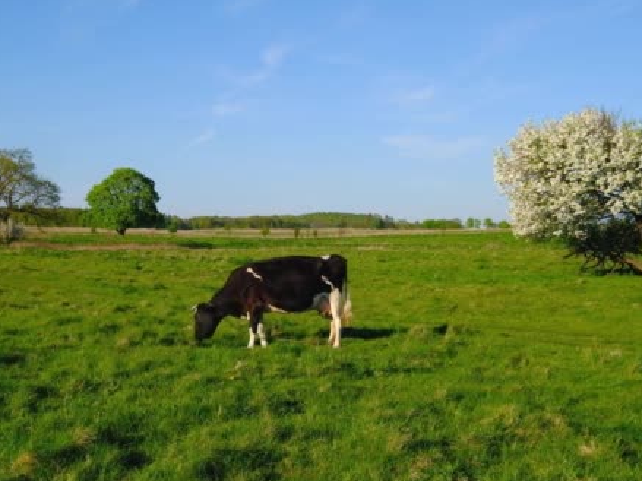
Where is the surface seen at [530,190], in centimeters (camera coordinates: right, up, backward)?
(1146, 272, -3640)

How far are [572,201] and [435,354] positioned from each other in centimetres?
2286

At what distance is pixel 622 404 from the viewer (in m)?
11.1

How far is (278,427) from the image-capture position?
905cm

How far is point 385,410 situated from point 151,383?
13.7 feet

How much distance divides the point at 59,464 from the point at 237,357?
614cm

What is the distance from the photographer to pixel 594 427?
9699 millimetres

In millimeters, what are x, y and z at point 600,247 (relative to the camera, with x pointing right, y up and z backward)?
(15756, -420, -37595)

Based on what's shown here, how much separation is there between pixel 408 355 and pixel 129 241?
65917mm

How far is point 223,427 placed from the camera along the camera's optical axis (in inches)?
356

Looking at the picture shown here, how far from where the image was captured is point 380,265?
153ft

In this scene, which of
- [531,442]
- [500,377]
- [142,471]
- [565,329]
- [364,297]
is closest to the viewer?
[142,471]

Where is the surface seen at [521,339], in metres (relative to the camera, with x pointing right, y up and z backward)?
(5.46, -2.72, -18.07)

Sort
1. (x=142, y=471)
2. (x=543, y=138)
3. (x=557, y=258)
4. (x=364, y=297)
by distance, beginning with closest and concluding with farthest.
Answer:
(x=142, y=471)
(x=364, y=297)
(x=543, y=138)
(x=557, y=258)

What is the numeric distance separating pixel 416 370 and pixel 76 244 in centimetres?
6431

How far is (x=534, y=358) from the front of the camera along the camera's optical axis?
14.7 m

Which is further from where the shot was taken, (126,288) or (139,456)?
(126,288)

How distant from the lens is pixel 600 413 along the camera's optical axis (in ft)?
34.9

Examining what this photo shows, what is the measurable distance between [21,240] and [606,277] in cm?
6377

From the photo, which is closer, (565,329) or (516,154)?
(565,329)

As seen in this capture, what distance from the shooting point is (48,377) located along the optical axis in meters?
11.4

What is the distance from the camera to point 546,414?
1002 cm

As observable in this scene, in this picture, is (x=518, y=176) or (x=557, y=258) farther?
(x=557, y=258)
